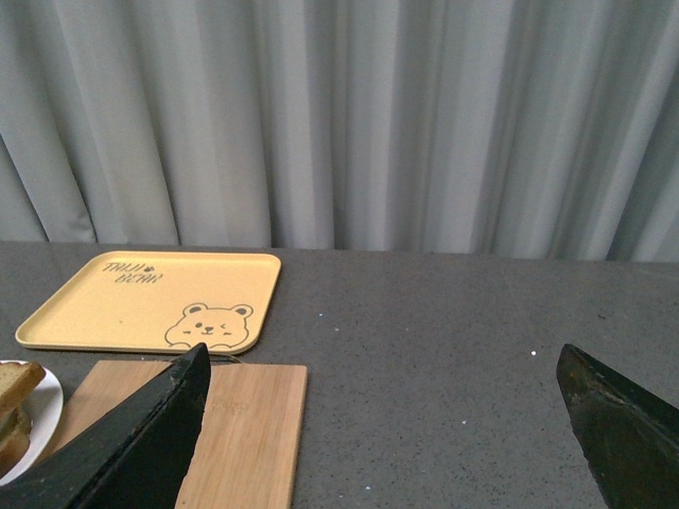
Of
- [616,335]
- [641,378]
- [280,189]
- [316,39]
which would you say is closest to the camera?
[641,378]

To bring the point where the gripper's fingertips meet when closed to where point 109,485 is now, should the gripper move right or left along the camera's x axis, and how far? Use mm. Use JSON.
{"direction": "left", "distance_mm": 43}

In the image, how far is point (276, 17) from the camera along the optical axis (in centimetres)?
56.5

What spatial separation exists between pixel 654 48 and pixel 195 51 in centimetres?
61.0

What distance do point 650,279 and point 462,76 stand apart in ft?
1.39

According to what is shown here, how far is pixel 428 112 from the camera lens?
0.65 m

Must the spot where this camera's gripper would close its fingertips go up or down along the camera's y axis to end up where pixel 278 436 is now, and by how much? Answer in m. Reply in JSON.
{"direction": "down", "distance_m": 0.139}

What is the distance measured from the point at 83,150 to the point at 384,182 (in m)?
0.48

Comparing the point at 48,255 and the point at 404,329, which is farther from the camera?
the point at 48,255

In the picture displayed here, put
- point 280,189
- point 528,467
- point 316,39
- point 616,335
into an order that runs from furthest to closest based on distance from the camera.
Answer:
point 280,189 > point 316,39 > point 616,335 > point 528,467

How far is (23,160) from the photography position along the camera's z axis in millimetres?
659

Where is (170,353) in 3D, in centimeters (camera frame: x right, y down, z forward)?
(-20.4, 11.3, 50.5)

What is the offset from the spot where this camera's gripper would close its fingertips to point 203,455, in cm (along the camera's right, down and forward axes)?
(-12.9, 15.1, 27.2)

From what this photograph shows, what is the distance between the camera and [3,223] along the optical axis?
73.9 cm

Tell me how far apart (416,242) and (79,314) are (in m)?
0.53

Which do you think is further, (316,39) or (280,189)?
(280,189)

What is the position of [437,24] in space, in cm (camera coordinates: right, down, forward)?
(13.5, -32.6, 58.2)

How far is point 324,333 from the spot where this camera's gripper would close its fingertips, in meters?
0.44

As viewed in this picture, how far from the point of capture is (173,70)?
0.60 meters

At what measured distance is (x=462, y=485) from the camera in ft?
1.19

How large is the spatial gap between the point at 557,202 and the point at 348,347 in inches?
16.73

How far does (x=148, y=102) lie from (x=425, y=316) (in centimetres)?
51.9

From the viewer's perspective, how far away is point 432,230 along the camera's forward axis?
73.3 centimetres

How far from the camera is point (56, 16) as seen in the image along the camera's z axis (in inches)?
22.17

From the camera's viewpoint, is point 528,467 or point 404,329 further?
point 404,329

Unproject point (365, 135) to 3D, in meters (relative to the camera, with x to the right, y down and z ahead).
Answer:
(0.039, -0.194, 0.657)

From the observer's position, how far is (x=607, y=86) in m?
0.60
